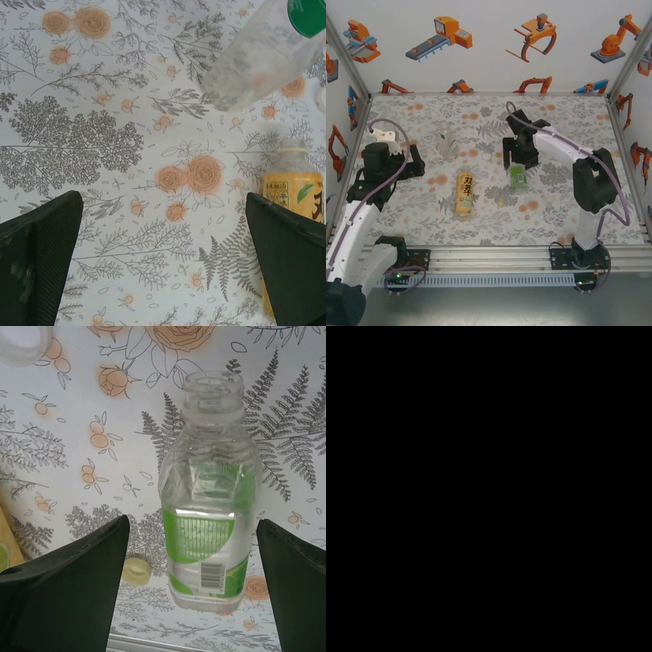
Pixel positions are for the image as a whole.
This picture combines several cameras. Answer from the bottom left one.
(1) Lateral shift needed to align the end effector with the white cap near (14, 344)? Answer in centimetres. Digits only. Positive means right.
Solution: -10.7
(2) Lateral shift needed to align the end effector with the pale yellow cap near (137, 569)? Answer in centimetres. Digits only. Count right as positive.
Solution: -5.6
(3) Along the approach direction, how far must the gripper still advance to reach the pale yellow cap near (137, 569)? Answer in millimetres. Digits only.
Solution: 27
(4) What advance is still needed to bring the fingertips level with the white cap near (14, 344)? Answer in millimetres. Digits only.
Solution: 85
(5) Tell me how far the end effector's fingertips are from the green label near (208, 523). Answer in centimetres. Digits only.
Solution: 1.1
